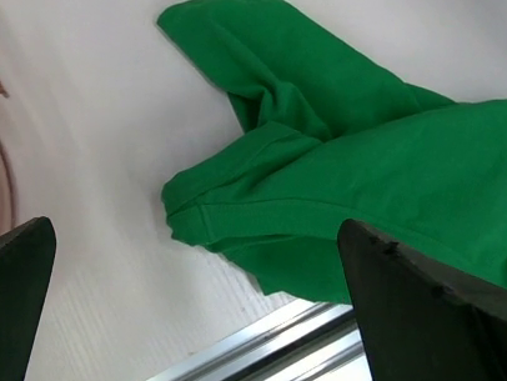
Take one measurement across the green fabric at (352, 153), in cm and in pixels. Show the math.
True size ≈ 17.7 cm
Endpoints: (292, 292), (388, 72)
Size in the image = √((388 − 292)² + (292 − 72)²) = 240 px
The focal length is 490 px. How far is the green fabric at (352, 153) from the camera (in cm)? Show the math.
Depth = focal length × true size / size in the image = 490 × 17.7 / 240 = 36.1 cm
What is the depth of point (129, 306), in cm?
35.3
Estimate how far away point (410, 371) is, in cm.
10.4
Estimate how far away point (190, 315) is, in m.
0.355
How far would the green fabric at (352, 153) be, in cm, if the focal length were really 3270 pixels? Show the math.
Depth = focal length × true size / size in the image = 3270 × 17.7 / 240 = 241.2 cm
